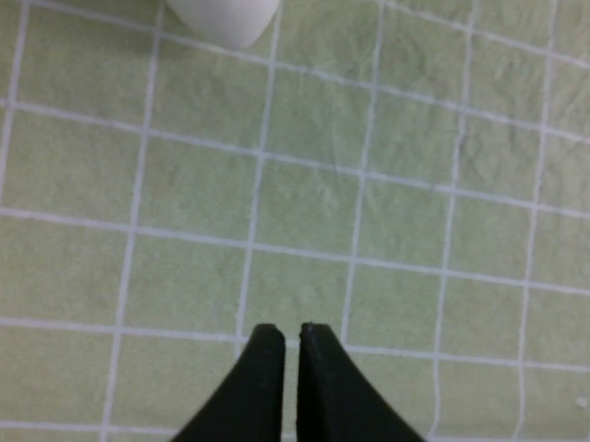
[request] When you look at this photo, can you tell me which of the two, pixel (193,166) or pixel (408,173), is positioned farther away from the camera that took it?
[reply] pixel (408,173)
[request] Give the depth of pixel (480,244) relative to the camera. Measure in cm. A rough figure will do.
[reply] 27
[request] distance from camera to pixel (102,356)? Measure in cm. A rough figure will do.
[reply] 21
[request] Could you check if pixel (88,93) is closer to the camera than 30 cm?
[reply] yes
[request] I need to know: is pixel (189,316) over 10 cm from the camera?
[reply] yes
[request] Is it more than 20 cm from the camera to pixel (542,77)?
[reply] yes
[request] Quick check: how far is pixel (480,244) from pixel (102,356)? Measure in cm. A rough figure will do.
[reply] 18
